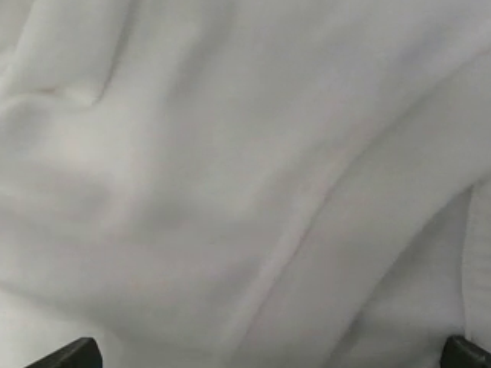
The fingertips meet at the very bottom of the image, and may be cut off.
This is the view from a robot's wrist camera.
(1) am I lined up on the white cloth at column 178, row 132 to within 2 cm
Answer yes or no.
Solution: no
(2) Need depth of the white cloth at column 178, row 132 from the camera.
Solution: 14.6 cm
